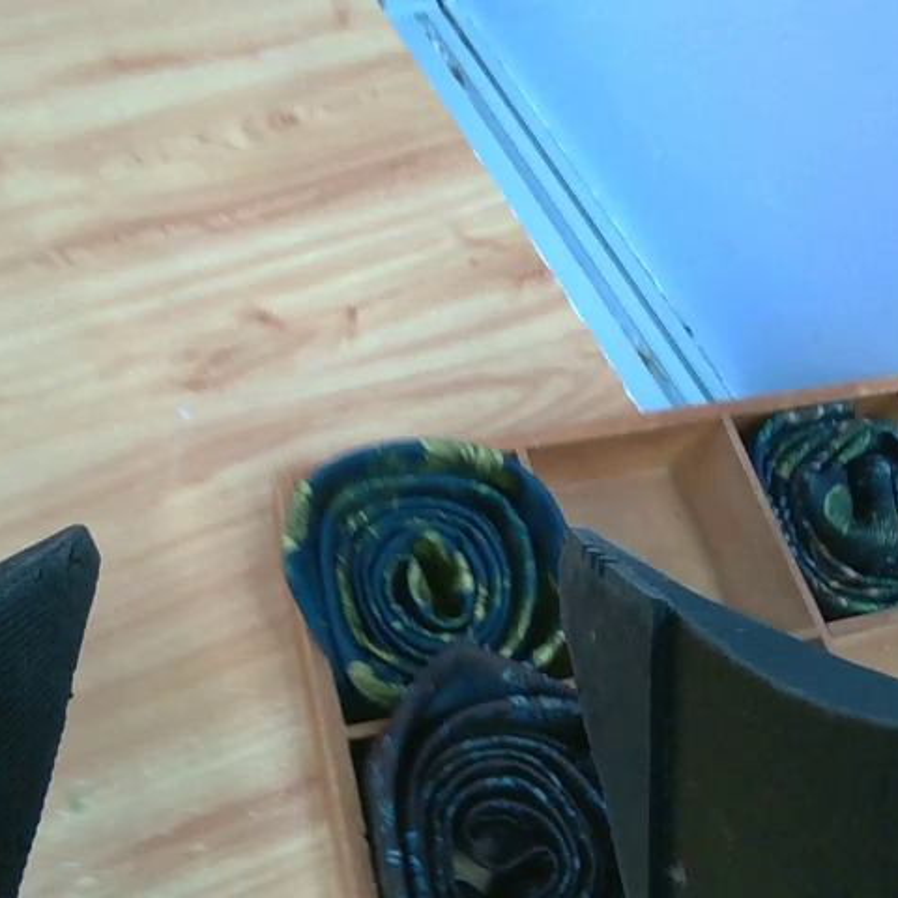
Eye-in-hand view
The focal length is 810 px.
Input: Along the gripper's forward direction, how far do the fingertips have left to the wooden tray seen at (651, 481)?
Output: 5 inches
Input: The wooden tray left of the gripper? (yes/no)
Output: No
